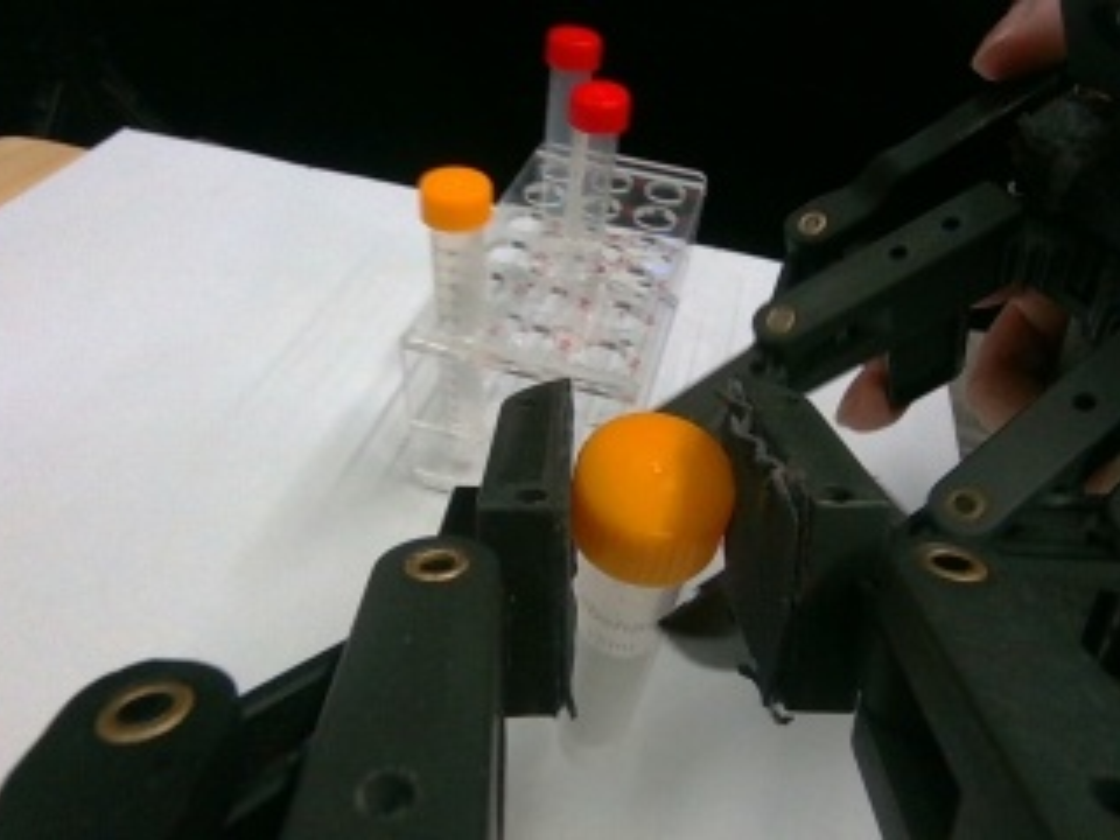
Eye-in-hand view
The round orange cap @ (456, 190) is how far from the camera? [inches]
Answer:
8.6
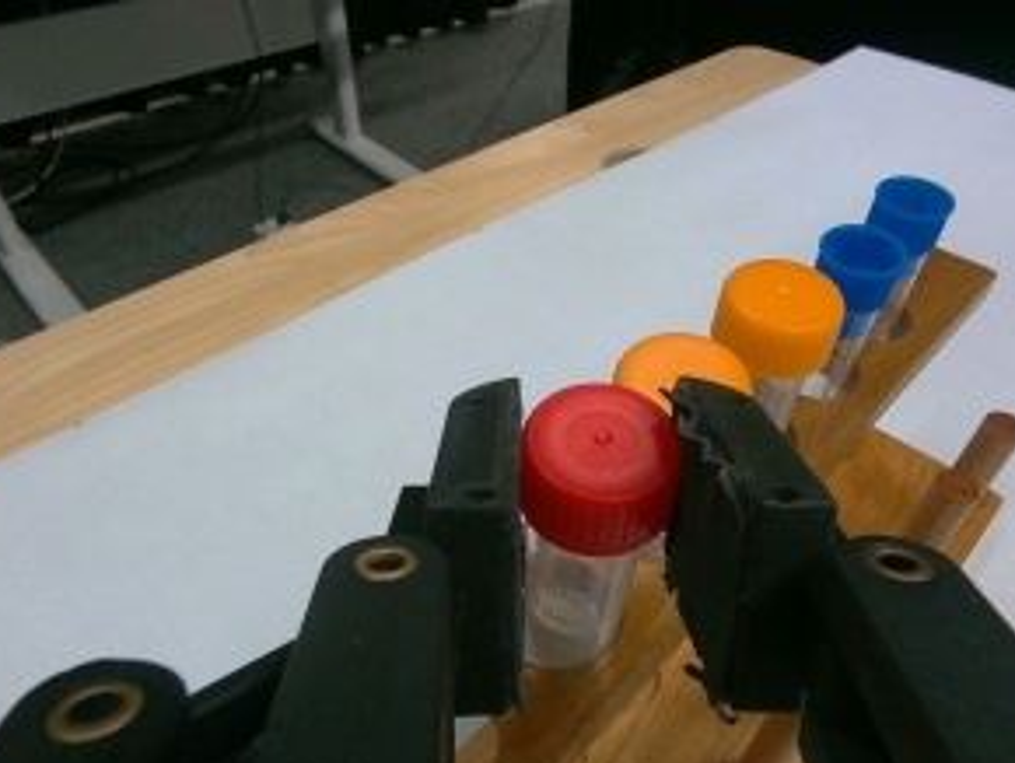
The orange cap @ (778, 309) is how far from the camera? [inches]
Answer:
5.0
